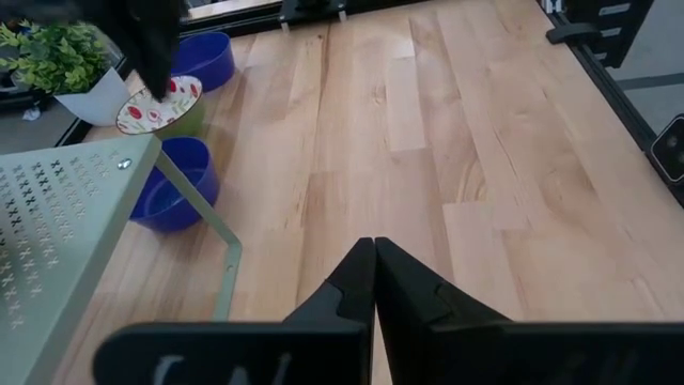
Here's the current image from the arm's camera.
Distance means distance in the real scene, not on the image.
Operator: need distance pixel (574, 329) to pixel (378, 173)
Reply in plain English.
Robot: Best guess: 350 millimeters.
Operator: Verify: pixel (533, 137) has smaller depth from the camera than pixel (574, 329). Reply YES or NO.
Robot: NO
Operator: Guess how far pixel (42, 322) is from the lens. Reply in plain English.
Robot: 165 millimeters or so.
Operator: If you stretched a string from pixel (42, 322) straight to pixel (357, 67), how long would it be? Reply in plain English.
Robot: It comes to 464 millimeters.
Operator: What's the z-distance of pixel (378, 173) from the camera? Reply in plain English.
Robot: Depth: 382 millimeters.
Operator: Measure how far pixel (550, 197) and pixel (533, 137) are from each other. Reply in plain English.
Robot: Just about 81 millimeters.
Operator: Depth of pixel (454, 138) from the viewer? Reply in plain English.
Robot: 394 millimeters.
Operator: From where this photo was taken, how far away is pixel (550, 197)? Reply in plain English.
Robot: About 325 millimeters from the camera.
